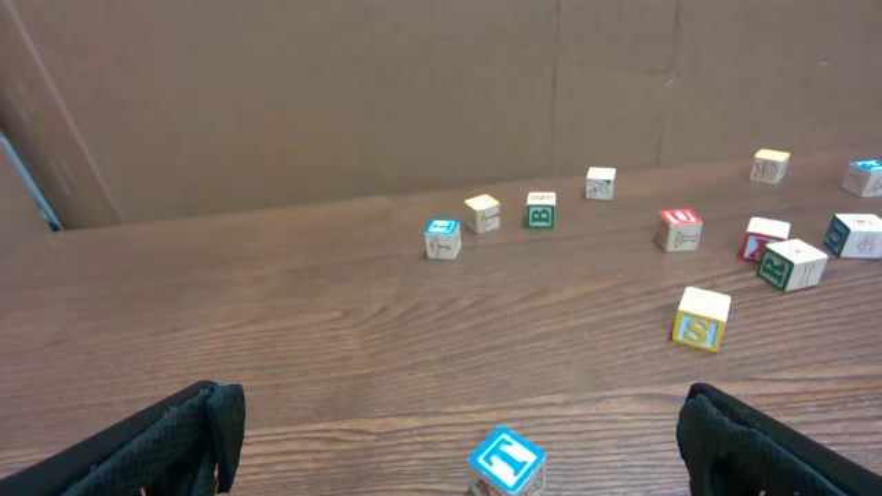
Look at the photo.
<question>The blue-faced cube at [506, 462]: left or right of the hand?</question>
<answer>Right</answer>
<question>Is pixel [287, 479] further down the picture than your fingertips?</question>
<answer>Yes</answer>
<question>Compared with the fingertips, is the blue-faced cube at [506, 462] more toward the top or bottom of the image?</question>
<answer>Bottom</answer>
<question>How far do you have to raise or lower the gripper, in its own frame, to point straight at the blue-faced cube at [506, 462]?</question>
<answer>Down 12.6 cm</answer>
